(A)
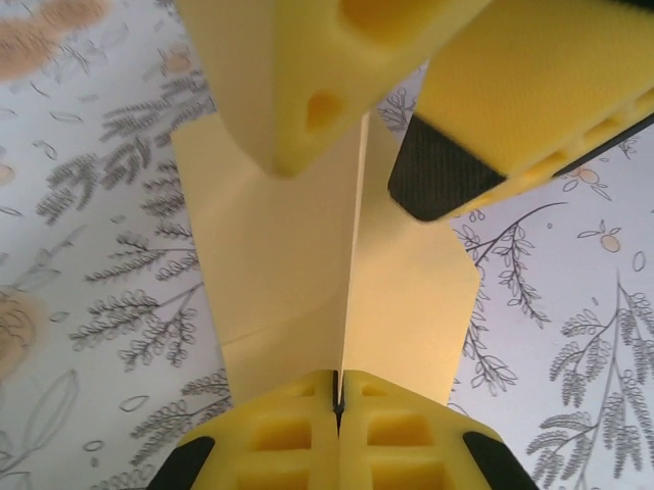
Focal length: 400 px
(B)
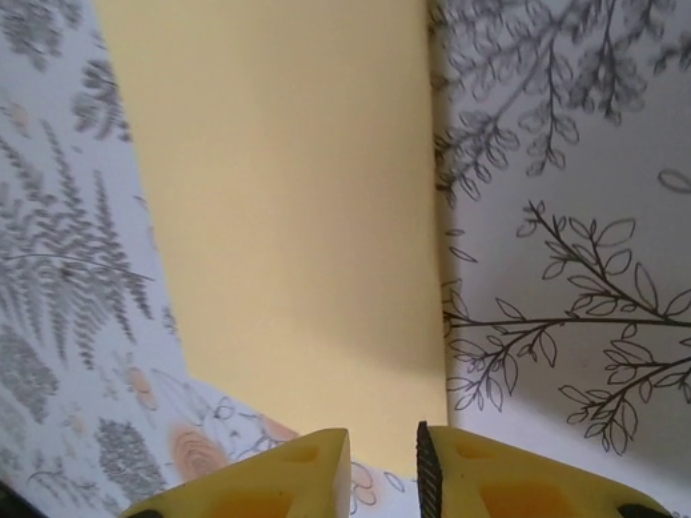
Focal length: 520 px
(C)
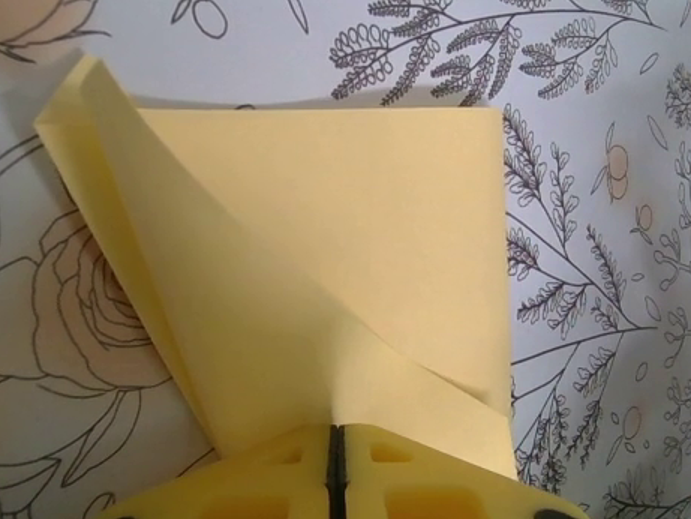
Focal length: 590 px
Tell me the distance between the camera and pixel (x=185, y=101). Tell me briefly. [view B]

Approximately 12.8 cm.

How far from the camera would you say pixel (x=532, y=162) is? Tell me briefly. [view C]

Depth: 12.5 cm.

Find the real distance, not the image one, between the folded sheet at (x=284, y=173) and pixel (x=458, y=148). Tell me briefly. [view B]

approx 4.3 cm

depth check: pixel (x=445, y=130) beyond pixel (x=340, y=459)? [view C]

yes

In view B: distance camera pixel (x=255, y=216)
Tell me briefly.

12.7 cm or so.

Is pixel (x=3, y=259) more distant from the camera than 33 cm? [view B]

no

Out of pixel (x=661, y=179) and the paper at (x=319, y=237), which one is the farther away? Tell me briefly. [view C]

Probably pixel (x=661, y=179).

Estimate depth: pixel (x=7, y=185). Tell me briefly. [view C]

6.5 cm from the camera.

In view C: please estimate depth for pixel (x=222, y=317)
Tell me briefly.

About 8.0 cm from the camera.

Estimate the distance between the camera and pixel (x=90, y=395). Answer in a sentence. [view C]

The depth is 7.3 cm.

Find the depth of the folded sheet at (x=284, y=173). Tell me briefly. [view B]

Depth: 11.7 cm.

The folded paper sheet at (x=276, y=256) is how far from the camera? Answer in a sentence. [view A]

The folded paper sheet at (x=276, y=256) sits about 13.8 cm away.

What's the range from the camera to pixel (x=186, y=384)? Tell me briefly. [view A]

Estimated at 11.4 cm.

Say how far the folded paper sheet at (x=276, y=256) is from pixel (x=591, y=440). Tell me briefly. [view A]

Estimated: 11.4 cm.

